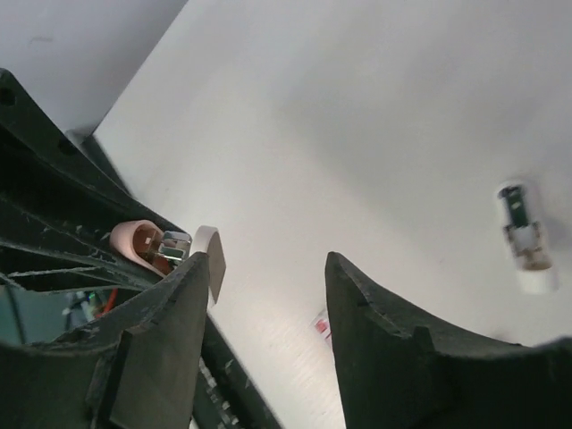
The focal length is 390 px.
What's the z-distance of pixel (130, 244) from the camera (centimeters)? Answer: Around 18.6 cm.
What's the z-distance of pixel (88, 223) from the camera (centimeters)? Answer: Around 20.0 cm.
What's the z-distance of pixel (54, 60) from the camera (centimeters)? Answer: Around 60.9 cm.
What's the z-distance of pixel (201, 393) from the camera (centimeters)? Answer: Around 42.2 cm.
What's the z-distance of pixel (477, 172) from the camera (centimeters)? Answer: Around 34.1 cm.
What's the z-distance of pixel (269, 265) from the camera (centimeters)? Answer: Around 42.0 cm.
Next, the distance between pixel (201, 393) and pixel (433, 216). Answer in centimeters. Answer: They're about 30.9 cm apart.
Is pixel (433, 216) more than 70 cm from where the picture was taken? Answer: no
